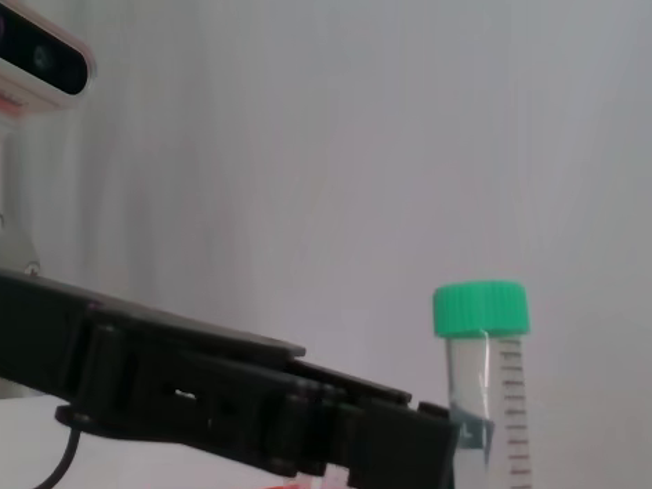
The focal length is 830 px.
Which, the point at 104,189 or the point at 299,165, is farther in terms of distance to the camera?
the point at 104,189

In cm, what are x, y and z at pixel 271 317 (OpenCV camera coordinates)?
(-4.8, 6.4, 73.8)

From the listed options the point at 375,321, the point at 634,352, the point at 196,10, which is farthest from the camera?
the point at 196,10

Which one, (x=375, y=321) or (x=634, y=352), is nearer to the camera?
(x=634, y=352)

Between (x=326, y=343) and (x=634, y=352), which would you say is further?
(x=326, y=343)

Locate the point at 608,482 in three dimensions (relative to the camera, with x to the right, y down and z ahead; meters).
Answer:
(0.153, 0.129, 0.464)

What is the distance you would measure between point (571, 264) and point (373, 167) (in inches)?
7.41

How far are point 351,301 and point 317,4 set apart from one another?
243 millimetres

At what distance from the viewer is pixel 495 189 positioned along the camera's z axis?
526mm

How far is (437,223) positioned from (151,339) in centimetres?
40.9

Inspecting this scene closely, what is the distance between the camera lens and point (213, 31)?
2.710 ft

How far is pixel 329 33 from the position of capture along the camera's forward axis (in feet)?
2.188

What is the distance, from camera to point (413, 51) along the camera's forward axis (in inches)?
23.09

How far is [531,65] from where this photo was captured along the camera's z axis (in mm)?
503

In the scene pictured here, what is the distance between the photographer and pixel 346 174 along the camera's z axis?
65.0 cm

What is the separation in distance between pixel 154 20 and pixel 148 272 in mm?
285

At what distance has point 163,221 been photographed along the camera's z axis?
3.024ft

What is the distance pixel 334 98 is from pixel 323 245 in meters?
0.117

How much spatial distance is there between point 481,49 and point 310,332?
275mm

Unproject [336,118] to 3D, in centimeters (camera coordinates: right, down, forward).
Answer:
(0.8, -10.0, 66.0)

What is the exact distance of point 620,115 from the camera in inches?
17.88

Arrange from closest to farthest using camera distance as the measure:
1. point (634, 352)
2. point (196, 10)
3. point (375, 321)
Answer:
point (634, 352) → point (375, 321) → point (196, 10)

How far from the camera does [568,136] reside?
0.481 metres
